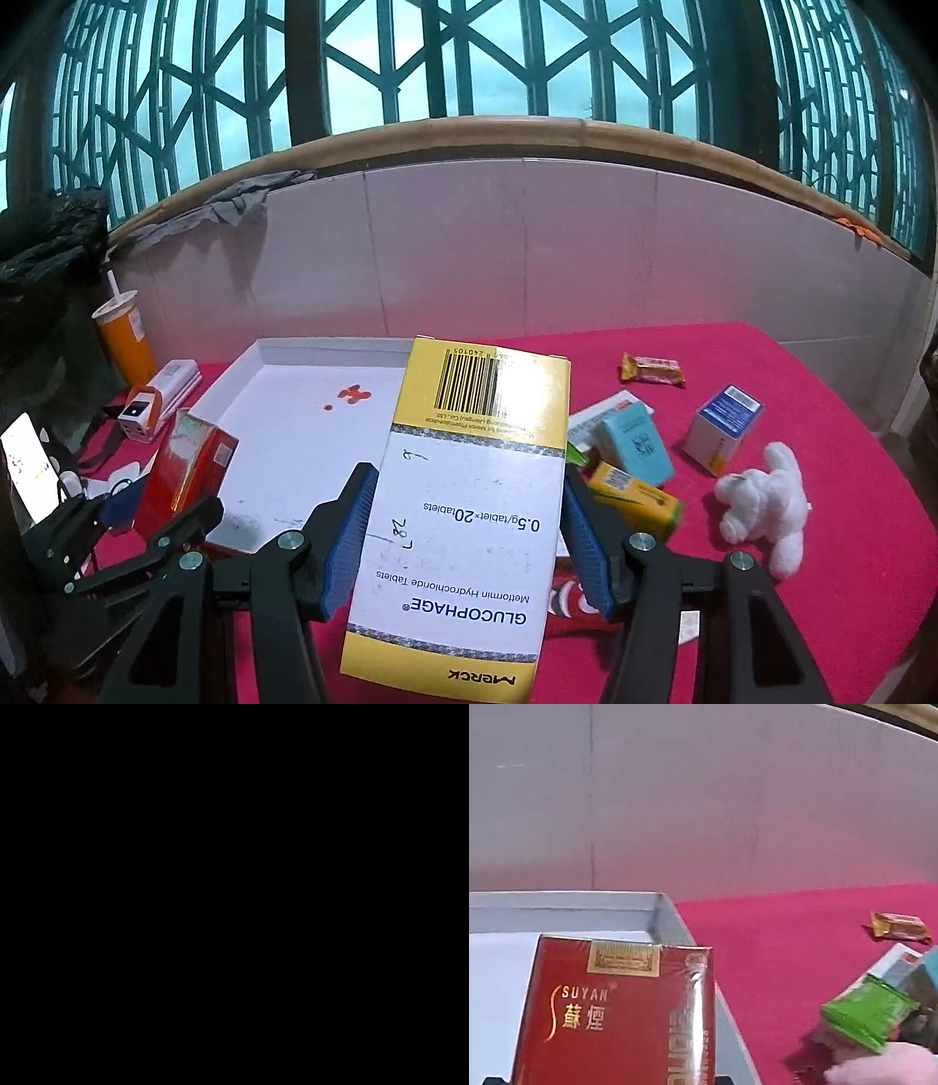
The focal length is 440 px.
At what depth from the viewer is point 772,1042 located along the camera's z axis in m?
0.309

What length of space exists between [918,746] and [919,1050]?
526mm

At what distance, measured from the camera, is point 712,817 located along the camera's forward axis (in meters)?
0.497

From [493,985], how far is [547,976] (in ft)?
0.792

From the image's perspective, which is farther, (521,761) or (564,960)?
(521,761)

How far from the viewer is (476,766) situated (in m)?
0.365

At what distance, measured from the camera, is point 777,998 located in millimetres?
361

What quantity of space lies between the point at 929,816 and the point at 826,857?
24.0 cm

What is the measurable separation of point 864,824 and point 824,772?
112 mm

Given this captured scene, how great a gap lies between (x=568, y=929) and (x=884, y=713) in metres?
0.568

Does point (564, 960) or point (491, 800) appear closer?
point (564, 960)

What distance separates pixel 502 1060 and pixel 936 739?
0.822 metres

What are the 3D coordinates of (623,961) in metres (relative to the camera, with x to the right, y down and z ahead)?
(-0.022, 0.018, 0.120)

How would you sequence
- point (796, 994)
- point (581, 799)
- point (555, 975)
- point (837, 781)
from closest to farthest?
point (555, 975)
point (796, 994)
point (581, 799)
point (837, 781)

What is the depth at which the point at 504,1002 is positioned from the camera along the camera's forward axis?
299 millimetres

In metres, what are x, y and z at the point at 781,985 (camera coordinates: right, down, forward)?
(0.070, 0.076, 0.380)

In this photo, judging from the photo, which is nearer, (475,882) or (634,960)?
(634,960)

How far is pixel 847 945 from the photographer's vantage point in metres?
0.466

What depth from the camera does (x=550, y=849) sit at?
0.429 metres

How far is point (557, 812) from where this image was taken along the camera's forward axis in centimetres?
41.8

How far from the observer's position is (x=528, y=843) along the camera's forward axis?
0.416 meters

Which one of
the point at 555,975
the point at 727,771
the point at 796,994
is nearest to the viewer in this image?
the point at 555,975

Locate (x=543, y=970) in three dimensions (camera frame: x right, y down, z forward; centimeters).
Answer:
(-4.4, 2.0, 11.5)
